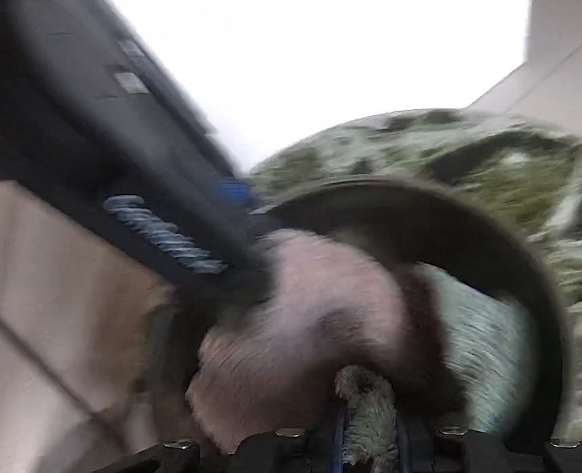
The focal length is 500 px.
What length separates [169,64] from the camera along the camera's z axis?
54.5 centimetres

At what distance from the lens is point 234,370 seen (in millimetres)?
144

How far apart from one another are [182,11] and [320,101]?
11.22 inches

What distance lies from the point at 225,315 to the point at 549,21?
4.825 feet

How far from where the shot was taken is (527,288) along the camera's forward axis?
141 mm

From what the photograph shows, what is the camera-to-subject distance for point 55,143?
3.70 inches

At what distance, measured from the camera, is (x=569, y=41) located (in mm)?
1163

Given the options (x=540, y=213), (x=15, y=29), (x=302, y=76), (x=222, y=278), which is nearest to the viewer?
(x=15, y=29)

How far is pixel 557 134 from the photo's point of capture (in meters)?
0.28

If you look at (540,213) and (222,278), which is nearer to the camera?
(222,278)

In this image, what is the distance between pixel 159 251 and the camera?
116 mm

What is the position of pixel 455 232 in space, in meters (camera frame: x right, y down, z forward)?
(0.053, -0.002, 0.159)

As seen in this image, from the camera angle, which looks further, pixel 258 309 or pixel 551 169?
pixel 551 169

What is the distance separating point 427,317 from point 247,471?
0.09 m

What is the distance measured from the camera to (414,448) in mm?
93

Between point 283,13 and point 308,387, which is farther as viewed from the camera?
point 283,13

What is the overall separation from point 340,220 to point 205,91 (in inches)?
18.82

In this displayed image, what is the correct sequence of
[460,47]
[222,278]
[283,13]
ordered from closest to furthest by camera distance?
1. [222,278]
2. [283,13]
3. [460,47]

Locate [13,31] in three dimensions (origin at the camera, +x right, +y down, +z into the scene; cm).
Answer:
(-5.6, -4.2, 8.4)

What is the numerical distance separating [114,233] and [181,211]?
1.6cm

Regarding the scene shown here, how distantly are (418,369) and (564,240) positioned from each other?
14.5 cm

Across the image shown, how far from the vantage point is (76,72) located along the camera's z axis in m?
0.10

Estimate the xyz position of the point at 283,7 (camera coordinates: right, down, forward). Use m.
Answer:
(-0.018, -0.293, 0.603)
